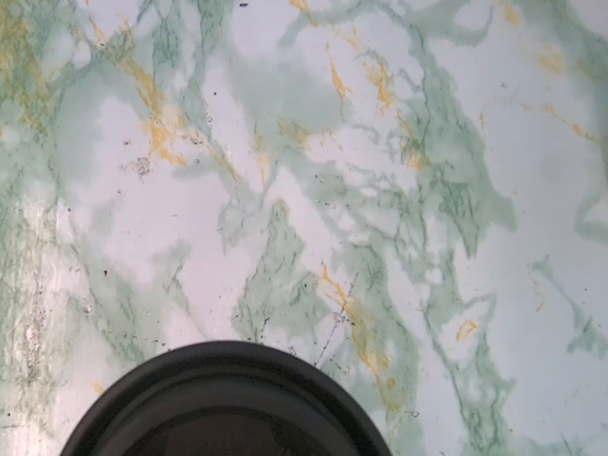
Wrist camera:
Input: From this vantage point, how far off is pixel (563, 56)? Answer in a sentence.
Output: From the lens, pixel (563, 56) is about 289 millimeters away.
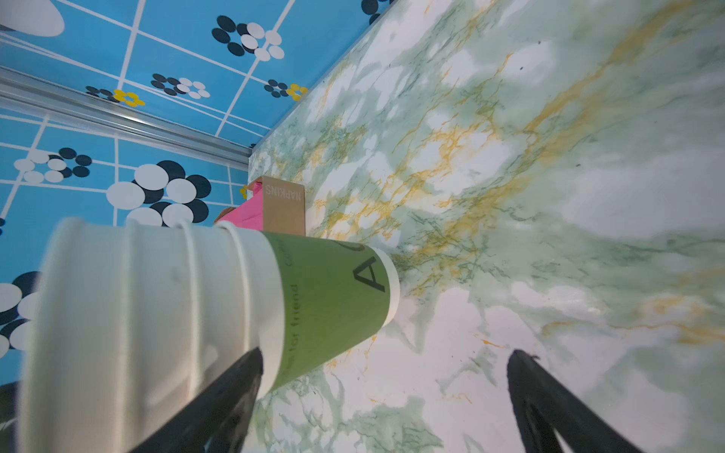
Input: From this vantage point, how far off is pixel (630, 335)? Answer in a sentence.
Output: From the lens, pixel (630, 335) is about 121 millimeters away.
